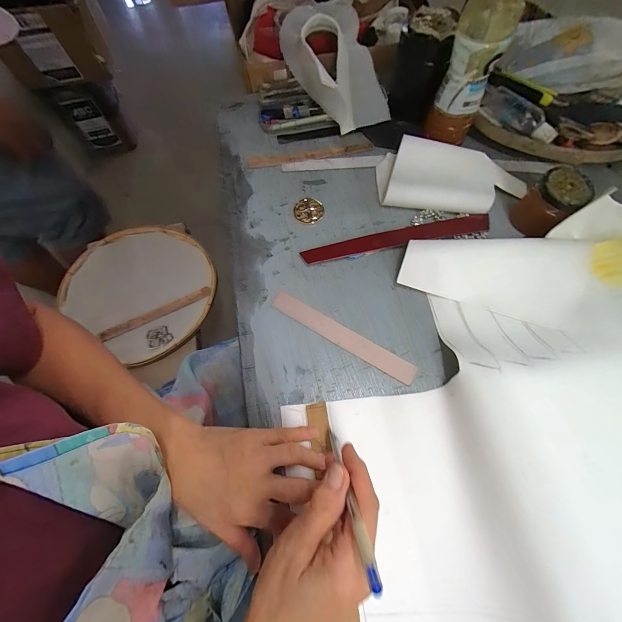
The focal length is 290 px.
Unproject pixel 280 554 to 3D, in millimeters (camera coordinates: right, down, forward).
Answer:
(-21, 172, 201)

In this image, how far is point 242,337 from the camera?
0.362m

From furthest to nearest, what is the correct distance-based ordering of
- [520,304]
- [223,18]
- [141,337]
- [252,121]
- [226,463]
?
1. [223,18]
2. [141,337]
3. [252,121]
4. [520,304]
5. [226,463]

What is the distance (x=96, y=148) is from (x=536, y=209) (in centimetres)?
192.9

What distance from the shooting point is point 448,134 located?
0.433m

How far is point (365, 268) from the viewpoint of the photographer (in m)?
0.390

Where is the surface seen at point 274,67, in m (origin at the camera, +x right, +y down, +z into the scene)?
(-0.066, -0.441, 0.517)

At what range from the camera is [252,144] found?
19.25 inches

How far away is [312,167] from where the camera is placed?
462mm

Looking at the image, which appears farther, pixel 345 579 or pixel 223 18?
pixel 223 18

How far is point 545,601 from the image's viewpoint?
233 millimetres

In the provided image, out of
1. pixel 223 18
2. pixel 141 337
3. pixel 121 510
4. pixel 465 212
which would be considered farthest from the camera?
pixel 223 18

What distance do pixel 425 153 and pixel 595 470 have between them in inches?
16.54

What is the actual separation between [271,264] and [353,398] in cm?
20.8

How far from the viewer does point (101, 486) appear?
20.7cm

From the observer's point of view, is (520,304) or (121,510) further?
(520,304)

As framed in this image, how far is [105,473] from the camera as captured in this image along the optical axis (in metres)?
0.214

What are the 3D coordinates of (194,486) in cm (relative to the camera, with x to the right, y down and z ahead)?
(-10.4, 15.7, 25.5)

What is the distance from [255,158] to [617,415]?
1.848 feet

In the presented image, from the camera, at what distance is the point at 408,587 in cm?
26.2

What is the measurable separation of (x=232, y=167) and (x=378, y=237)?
10.74 inches

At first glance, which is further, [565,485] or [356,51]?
[356,51]

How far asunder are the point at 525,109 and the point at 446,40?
5.69 inches
